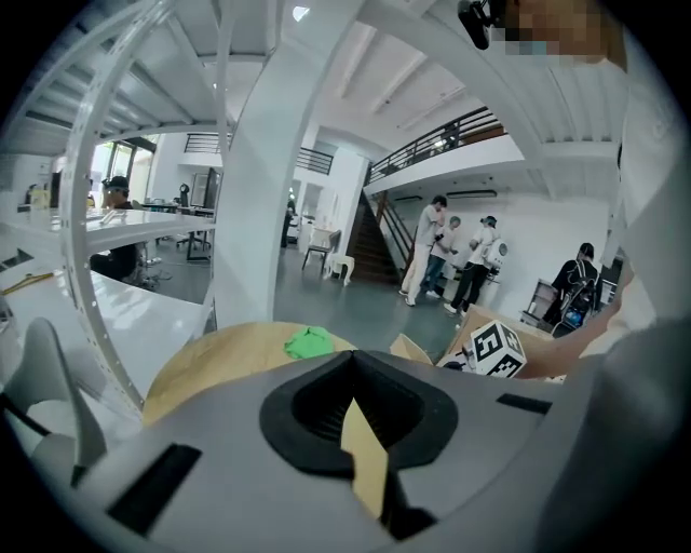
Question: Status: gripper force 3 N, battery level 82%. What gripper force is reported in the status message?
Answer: 3 N

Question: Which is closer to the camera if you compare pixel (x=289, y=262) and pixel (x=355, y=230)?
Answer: Pixel (x=355, y=230)

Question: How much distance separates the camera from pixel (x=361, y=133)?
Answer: 421cm

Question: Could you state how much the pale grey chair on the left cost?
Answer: The price of the chair cannot be determined from the photo.

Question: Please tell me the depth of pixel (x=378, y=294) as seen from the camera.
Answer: 254cm

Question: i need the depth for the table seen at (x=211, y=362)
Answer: 31cm

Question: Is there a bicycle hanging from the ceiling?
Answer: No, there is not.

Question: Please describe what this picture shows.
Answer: A wide-angle view from a gripper shows a bright white interior with metal shelving, a staircase, a balcony and several people, with a green item on a light wooden surface in the foreground.

